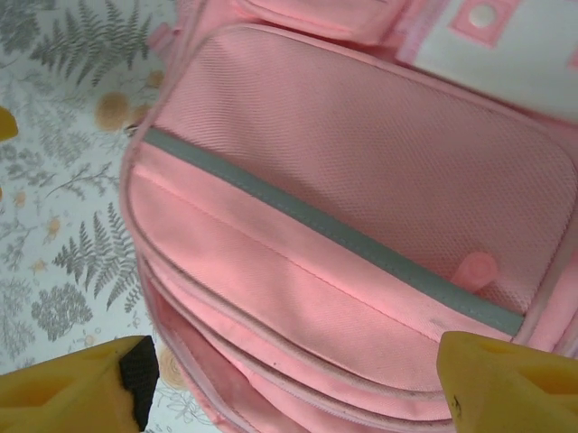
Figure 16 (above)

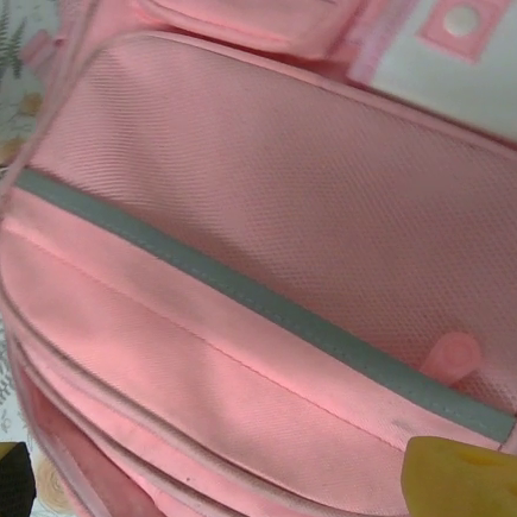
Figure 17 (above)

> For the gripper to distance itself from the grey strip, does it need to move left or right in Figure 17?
left
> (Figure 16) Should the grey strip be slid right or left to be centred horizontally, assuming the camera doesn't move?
left
